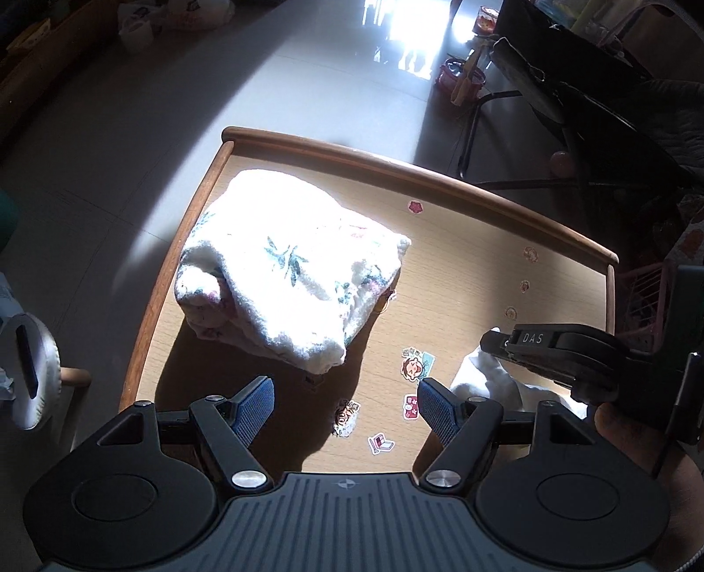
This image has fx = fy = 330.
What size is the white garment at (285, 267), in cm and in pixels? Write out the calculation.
Physical size ≈ 14.3 cm
Opposite edges: (241, 347), (326, 194)
Apparent size = √((326 − 241)² + (347 − 194)²) = 175 px
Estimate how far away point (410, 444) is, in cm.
25.5
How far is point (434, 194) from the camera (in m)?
0.314
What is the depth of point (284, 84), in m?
0.888
